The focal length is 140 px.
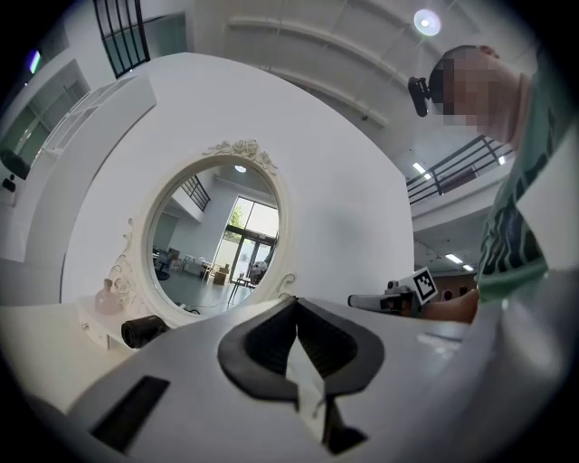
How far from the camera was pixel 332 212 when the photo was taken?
1.790ft

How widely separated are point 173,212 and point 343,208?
67.6 cm

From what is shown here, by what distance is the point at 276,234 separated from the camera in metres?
0.461

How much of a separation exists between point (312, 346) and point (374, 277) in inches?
22.92

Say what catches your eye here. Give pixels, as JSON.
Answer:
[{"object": "hair dryer", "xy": [146, 330]}, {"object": "mirror", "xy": [217, 240]}, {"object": "pink bottle", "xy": [109, 296]}]

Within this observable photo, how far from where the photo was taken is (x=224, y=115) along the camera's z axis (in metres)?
0.536

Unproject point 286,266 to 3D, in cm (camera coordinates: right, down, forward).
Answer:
(-1.6, 11.0, 41.7)

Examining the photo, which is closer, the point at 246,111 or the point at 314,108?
the point at 246,111

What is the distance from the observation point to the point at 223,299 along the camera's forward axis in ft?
1.241

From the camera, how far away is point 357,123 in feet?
11.209

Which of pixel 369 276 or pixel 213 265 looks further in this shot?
pixel 369 276

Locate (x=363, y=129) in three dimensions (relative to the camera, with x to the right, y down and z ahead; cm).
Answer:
(231.9, -328.8, 351.0)

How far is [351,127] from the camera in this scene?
2.682 ft

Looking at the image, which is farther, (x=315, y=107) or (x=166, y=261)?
(x=315, y=107)

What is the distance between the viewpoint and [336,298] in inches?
18.12

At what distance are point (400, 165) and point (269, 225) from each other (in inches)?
208.65

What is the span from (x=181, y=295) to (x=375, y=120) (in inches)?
214.60

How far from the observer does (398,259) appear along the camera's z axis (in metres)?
0.608
